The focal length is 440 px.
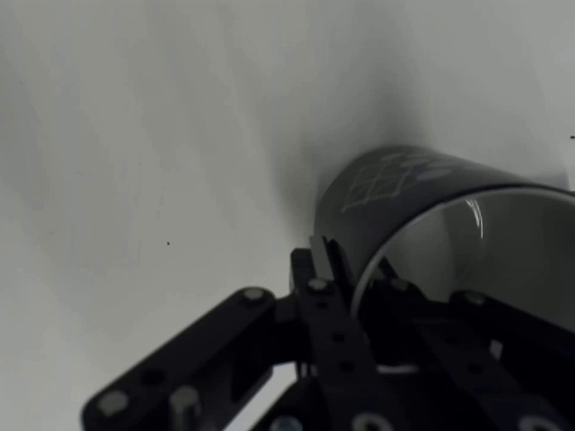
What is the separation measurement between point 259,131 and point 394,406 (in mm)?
172

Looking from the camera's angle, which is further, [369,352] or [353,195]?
[353,195]

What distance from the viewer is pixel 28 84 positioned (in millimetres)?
237

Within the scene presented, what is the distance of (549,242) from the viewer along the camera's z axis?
0.604 ft

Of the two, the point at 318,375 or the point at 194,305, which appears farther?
the point at 194,305

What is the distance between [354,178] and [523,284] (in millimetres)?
87

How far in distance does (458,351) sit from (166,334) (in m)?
0.209

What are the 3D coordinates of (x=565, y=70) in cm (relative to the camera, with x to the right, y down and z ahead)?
(12.1, -6.4, 20.3)

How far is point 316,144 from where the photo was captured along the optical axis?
225 millimetres

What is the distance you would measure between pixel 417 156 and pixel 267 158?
0.075m

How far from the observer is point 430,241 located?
231 millimetres

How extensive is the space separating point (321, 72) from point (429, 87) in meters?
0.051

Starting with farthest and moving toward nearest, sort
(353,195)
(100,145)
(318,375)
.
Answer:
(100,145), (353,195), (318,375)

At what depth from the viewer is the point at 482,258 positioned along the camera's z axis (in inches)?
9.02

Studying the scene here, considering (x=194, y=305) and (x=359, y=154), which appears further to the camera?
(x=194, y=305)

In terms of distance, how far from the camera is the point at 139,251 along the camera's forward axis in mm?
255

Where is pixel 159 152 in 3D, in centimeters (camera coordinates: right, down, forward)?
(-7.1, -3.5, 23.7)

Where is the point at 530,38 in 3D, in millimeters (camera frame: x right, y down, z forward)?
(106, -77, 201)

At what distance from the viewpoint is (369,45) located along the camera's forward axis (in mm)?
210

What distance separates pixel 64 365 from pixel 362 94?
0.256 m

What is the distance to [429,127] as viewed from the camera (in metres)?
0.216

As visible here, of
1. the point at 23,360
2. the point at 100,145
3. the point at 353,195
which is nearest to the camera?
the point at 353,195

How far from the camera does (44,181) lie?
252 mm
